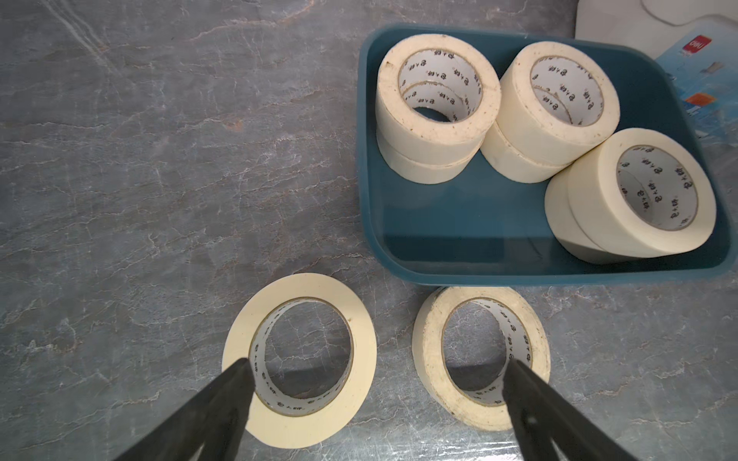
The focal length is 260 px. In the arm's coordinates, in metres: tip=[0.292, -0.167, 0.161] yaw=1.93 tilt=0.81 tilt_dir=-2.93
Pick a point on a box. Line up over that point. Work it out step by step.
Box: at (459, 277)
Where the gripper would land: (353, 345)
Offset right in the image ~ 0.075 m
Offset up in the image ~ 0.046 m
Image right, in the arm's axes = (cos(yaw), sin(yaw)) = (cos(1.93), sin(1.93)) = (-0.352, 0.936)
Image up, in the arm's axes = (-sin(yaw), cos(yaw)) = (-0.936, -0.352)
Move = offset right * image right + offset up * image up = 0.075 * (-0.352, 0.936) + 0.046 * (-0.936, -0.352) = (-0.069, 0.054) m
Goal = tip + move = (0.292, -0.167) + (-0.069, 0.054) = (0.223, -0.113) m
Distance to move = sqrt((-0.069)**2 + 0.054**2) = 0.088 m
Lined up before the move (within 0.02 m)? 0.088 >= 0.02, so no
